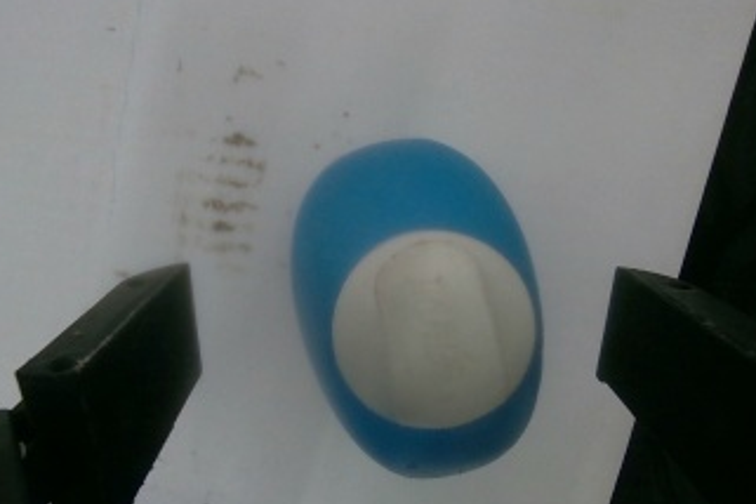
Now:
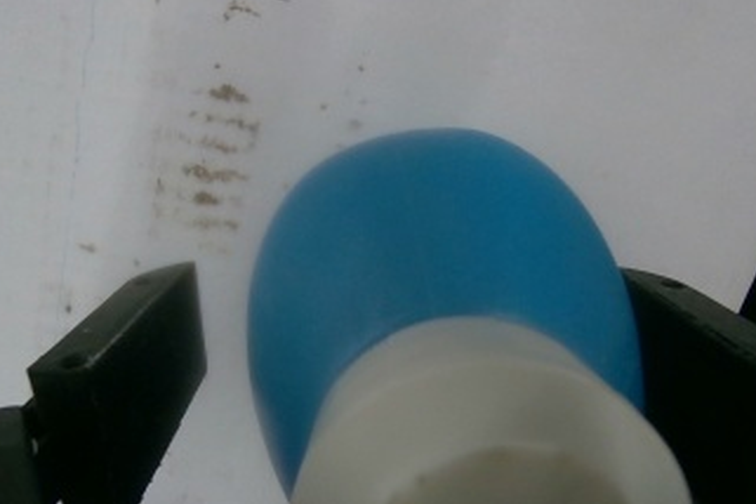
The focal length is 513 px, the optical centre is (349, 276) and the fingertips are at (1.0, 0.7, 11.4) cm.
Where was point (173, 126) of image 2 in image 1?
[193, 168]
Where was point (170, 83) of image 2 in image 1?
[191, 134]
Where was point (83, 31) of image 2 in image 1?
[119, 97]
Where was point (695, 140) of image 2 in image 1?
[620, 153]
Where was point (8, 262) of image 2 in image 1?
[53, 291]
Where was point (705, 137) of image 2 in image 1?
[628, 151]
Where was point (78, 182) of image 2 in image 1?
[114, 219]
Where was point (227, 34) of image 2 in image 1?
[236, 93]
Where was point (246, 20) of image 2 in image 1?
[251, 81]
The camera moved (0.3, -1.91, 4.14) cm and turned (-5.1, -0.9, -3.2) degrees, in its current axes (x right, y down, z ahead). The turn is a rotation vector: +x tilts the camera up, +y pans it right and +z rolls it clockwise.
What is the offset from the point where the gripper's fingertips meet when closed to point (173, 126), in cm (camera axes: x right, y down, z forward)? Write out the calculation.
Match in image 1: (193, 168)
Lens distortion: small
Corrected for the turn = (193, 168) rotated by (5.1, 0.9, 3.2) degrees = (206, 111)
Parallax in x = 206 - 173 = 33 px
Pixels from centre = 206 - 349 = -143 px
Depth = (focal length · move right - pixels from centre · move ahead) / parallax = (513 · 0.3 - (-143) · 4.14) / 33 = (153.9 - (-592.02)) / 33 = 745.92 / 33 = 22.6 cm
Right of the camera = (x - centre x) · depth / focal length = (173 - 349) · 22.6 / 513 = -7.8 cm
Down from the camera = (y - centre y) · depth / focal length = (126 - 276) · 22.6 / 513 = -6.6 cm
From the fingertips = (right, down, depth) - fingertips = (-7.8, -6.6, 22.6) - (1.0, 0.7, 11.4) = (-8.8, -7.3, 11.2) cm
Between the fingers? no
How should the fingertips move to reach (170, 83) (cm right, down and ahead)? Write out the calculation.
Match in image 1: (191, 134)
Lens distortion: small
Corrected for the turn = (191, 134) rotated by (5.1, 0.9, 3.2) degrees = (205, 76)
Parallax in x = 205 - 170 = 35 px
Pixels from centre = 205 - 349 = -144 px
Depth = (focal length · move right - pixels from centre · move ahead) / parallax = (513 · 0.3 - (-144) · 4.14) / 35 = (153.9 - (-596.16)) / 35 = 750.06 / 35 = 21.4 cm
Right of the camera = (x - centre x) · depth / focal length = (170 - 349) · 21.4 / 513 = -7.5 cm
Down from the camera = (y - centre y) · depth / focal length = (83 - 276) · 21.4 / 513 = -8.1 cm
From the fingertips = (right, down, depth) - fingertips = (-7.5, -8.1, 21.4) - (1.0, 0.7, 11.4) = (-8.5, -8.8, 10.0) cm
Between the fingers? no
